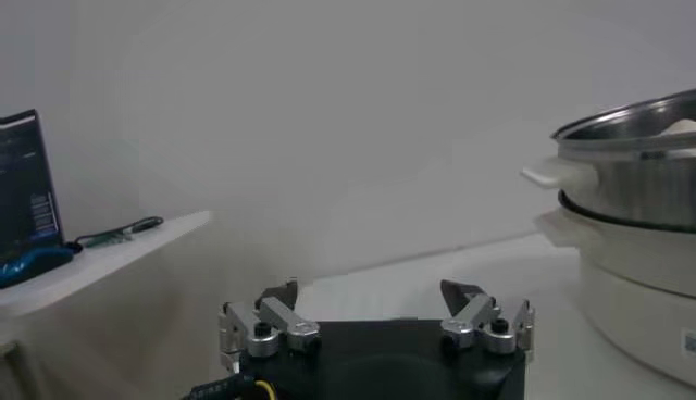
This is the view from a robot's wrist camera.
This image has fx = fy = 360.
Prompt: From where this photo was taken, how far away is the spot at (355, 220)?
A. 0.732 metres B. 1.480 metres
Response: A

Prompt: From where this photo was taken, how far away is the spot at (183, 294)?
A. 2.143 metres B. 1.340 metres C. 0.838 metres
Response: C

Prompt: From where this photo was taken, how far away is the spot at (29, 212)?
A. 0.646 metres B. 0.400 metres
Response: A

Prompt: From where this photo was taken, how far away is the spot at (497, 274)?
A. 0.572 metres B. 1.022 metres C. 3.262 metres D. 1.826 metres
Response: A

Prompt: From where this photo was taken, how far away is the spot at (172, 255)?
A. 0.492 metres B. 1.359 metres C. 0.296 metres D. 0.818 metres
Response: D

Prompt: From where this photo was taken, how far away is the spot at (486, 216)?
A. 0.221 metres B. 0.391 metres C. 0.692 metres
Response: C

